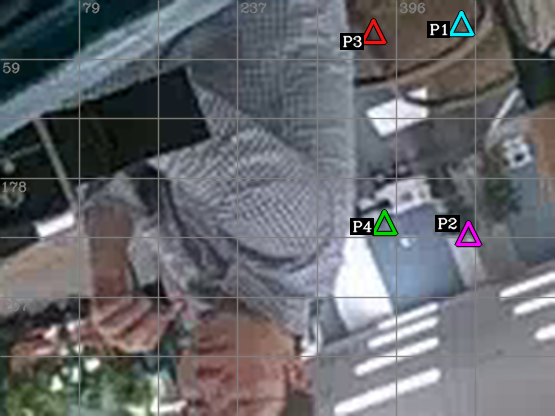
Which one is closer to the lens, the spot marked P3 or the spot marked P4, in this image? The spot marked P3, it seems.
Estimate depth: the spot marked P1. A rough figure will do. It's 1.6 m away.
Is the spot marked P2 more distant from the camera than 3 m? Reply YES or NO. YES
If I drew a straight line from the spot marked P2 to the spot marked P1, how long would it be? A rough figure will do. 4.2 m or so.
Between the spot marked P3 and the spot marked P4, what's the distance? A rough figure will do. Around 4.3 m, point to point.
